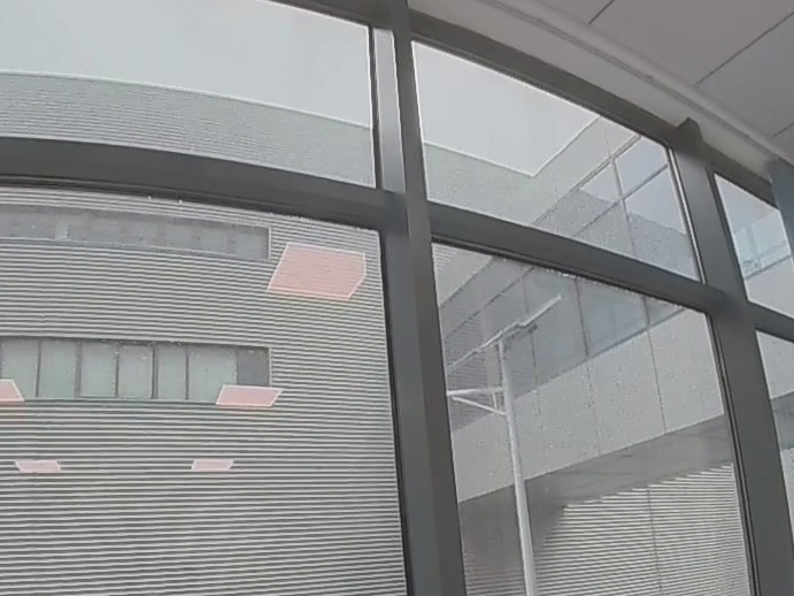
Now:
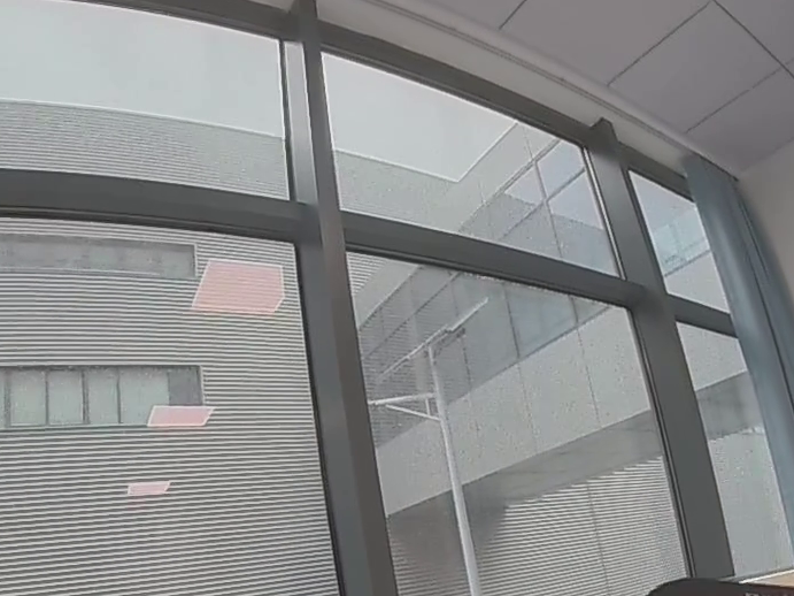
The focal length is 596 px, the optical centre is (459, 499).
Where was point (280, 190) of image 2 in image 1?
[366, 177]
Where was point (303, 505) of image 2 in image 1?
[371, 492]
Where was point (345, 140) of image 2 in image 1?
[429, 130]
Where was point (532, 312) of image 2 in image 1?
[603, 310]
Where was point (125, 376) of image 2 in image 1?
[196, 354]
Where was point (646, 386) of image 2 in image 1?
[720, 392]
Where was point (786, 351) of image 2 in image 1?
out of view
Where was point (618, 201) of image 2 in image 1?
[702, 204]
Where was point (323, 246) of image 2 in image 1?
[408, 235]
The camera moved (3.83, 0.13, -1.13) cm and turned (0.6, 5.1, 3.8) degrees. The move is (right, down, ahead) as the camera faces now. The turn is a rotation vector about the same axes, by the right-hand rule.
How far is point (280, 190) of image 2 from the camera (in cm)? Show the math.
In image 1: (366, 177)
Lens distortion: too large to triangulate
Depth by eye: about 156.5 cm
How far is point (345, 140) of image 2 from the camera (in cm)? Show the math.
In image 1: (429, 130)
Lens distortion: too large to triangulate
Depth by eye: about 176.3 cm
